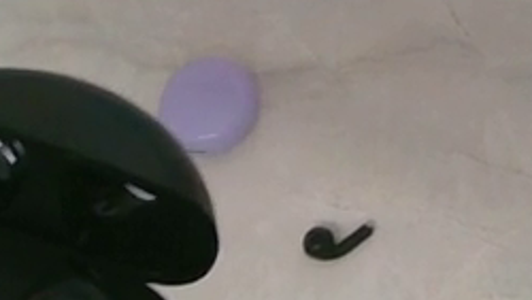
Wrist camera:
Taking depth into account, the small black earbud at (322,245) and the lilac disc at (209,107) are 8.8 centimetres apart.
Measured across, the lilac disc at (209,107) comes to 4.9 centimetres.
